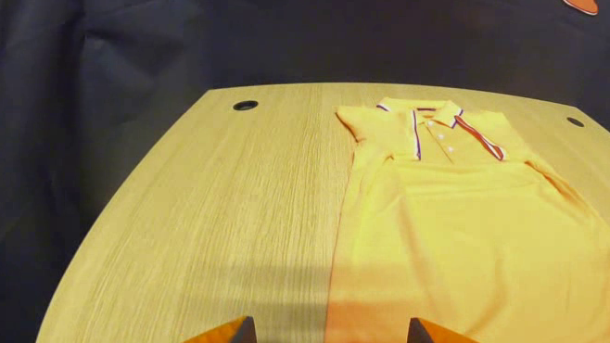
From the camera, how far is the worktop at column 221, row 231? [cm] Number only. 32
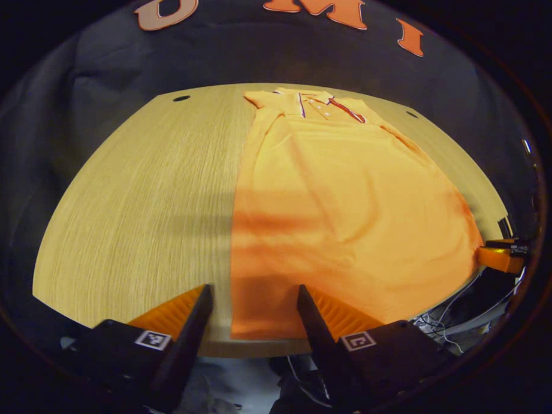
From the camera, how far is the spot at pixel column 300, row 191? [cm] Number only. 22
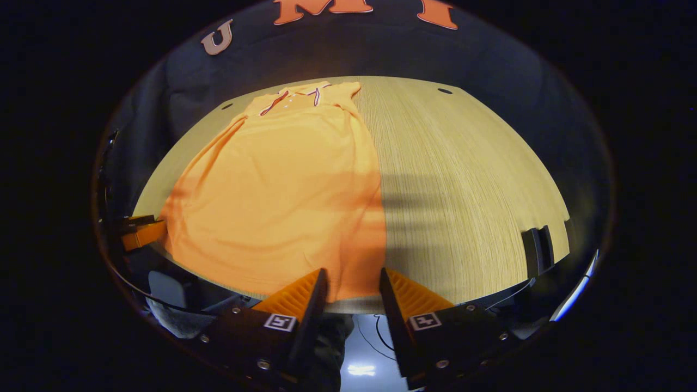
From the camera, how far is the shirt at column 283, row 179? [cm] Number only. 20
